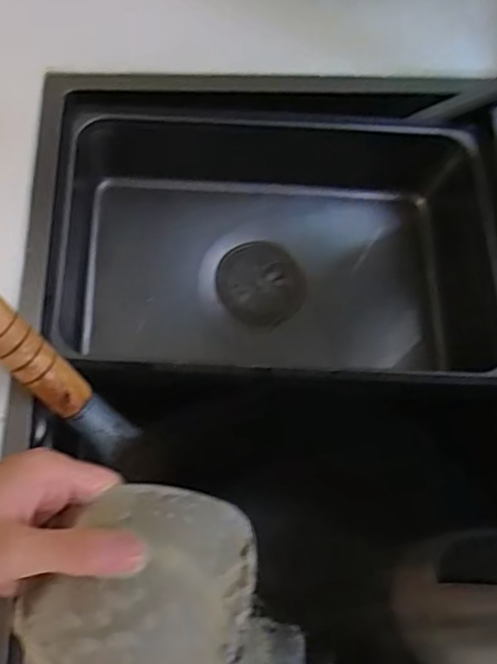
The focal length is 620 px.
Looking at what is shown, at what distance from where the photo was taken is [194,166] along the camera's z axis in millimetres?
610

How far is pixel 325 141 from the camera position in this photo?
0.600 meters

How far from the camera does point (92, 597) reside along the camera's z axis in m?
0.256

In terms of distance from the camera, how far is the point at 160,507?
10.94 inches

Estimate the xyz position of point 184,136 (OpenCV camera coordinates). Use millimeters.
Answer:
(-63, -183, 578)

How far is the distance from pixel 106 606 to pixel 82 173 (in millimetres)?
446

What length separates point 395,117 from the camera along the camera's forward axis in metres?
0.591

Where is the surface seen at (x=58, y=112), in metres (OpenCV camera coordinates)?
(-0.173, -0.198, 0.542)

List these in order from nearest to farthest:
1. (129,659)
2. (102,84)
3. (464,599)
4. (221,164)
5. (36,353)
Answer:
(464,599), (129,659), (36,353), (102,84), (221,164)

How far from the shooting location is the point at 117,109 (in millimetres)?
546

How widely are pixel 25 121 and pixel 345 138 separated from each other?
29.4cm

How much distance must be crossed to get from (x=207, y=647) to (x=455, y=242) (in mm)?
503

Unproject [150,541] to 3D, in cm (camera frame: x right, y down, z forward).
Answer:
(-4.4, 9.2, 26.9)

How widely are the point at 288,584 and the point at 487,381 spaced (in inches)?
9.93

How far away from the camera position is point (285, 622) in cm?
58.2

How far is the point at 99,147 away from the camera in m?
0.572

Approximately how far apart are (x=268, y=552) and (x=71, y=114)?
1.415 feet

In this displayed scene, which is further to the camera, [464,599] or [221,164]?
[221,164]

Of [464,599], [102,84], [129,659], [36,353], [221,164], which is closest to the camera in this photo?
[464,599]

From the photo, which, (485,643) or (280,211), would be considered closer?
(485,643)

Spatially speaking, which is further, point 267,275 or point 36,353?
point 267,275

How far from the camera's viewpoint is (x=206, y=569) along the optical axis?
10.55 inches

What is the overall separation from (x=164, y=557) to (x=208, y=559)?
19 mm
